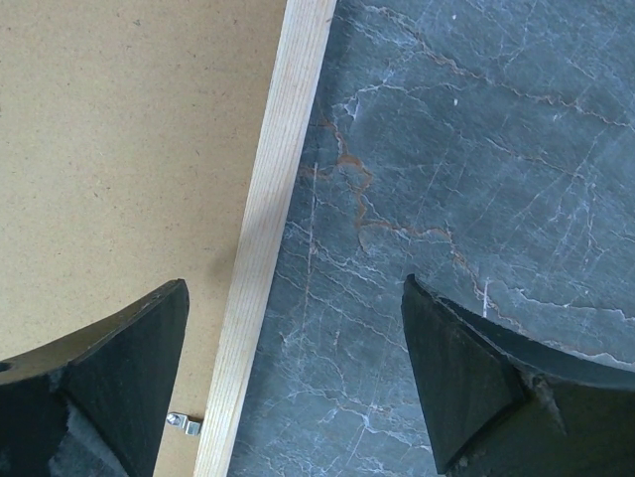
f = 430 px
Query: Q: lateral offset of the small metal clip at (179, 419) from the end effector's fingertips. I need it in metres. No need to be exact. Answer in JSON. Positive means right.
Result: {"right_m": -0.05}
